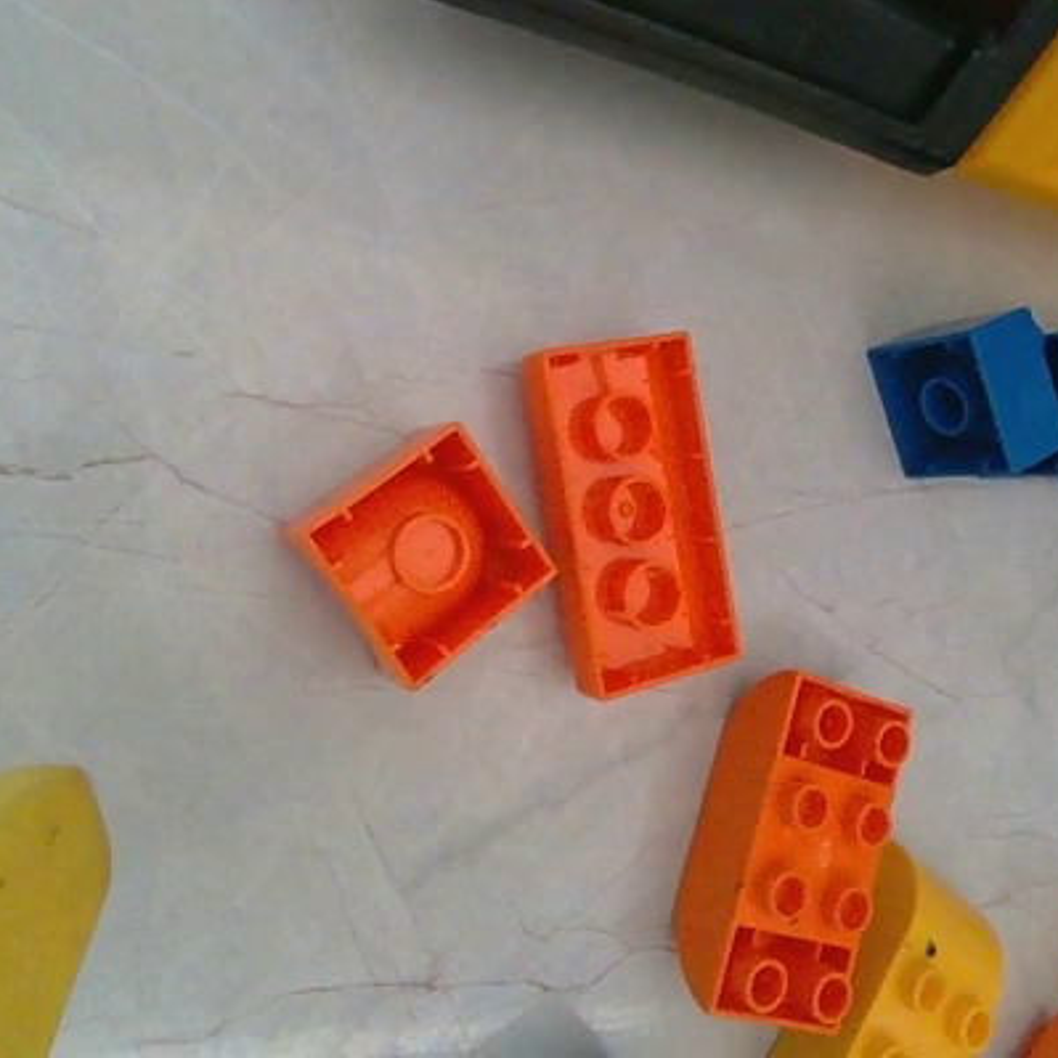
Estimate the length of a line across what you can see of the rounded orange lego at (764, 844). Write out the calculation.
Real size ≈ 3.6 cm
Endpoints: (695, 828), (876, 872)
Size in pixels = √((876 - 695)² + (872 - 828)²) = 186 px
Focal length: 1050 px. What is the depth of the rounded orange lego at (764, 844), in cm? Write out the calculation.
Distance from the camera = focal length · real size / size in pixels = 1050 · 3.6 / 186 = 20.3 cm
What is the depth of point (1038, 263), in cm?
26.7
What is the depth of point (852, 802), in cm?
20.2
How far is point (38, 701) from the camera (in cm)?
15.6
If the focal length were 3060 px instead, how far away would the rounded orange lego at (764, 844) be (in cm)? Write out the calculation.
Distance from the camera = focal length · real size / size in pixels = 3060 · 3.6 / 186 = 59.2 cm
